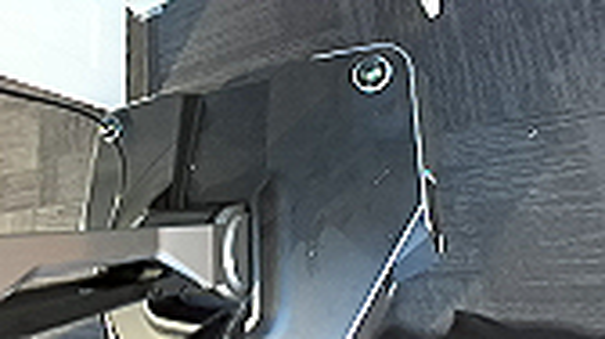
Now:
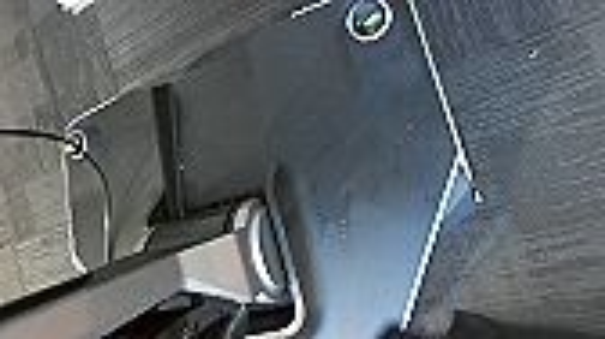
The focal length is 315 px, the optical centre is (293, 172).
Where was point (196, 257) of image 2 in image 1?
[174, 236]
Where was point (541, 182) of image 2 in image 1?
[521, 256]
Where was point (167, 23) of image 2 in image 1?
[216, 43]
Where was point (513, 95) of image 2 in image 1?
[507, 168]
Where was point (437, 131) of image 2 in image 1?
[408, 179]
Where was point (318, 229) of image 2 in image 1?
[290, 244]
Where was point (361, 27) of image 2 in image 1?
[364, 78]
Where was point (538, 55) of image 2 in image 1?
[535, 136]
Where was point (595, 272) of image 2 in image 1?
out of view
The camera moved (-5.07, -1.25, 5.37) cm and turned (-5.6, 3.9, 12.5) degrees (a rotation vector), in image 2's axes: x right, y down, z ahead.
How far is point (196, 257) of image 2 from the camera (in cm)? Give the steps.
In image 1: (174, 236)
Lens distortion: small
Corrected for the turn = (174, 236) rotated by (5.6, -3.9, -12.5) degrees = (165, 233)
Disparity in x = 165 - 196 = -31 px
Pixels from centre = 165 - 293 = -128 px
Depth = (focal length * move right - pixels from centre * move ahead) / disparity = (315 * (-5.07) - (-128) * 5.37) / (-31) = (-1597.05 - (-687.36)) / (-31) = -909.69 / (-31) = 29.3 cm
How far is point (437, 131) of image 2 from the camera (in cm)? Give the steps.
In image 1: (408, 179)
Lens distortion: small
Corrected for the turn = (408, 179) rotated by (5.6, -3.9, -12.5) degrees = (381, 126)
Disparity in x = 381 - 437 = -56 px
Pixels from centre = 381 - 293 = 88 px
Depth = (focal length * move right - pixels from centre * move ahead) / disparity = (315 * (-5.07) - 88 * 5.37) / (-56) = (-1597.05 - 472.56) / (-56) = -2069.61 / (-56) = 37.0 cm
